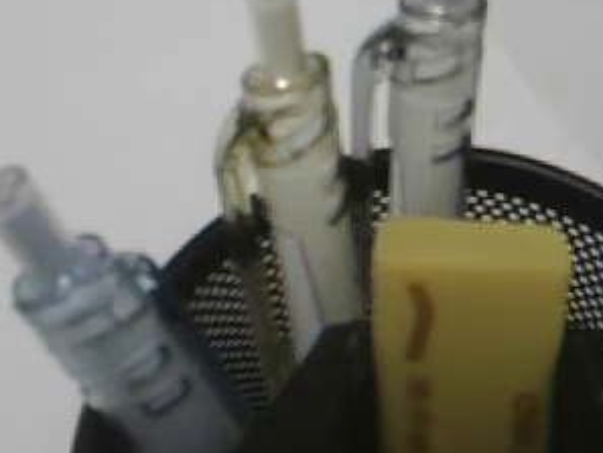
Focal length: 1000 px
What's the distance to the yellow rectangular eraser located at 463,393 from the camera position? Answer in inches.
It's about 4.2 in away.
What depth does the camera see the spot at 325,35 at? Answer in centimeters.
The depth is 27.3 cm.
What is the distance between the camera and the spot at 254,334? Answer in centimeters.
13.5 cm.
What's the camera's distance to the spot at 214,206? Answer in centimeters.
24.6 cm from the camera.
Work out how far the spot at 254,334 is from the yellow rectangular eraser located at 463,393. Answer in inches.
Looks like 1.5 in.
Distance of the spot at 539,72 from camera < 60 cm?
Yes.
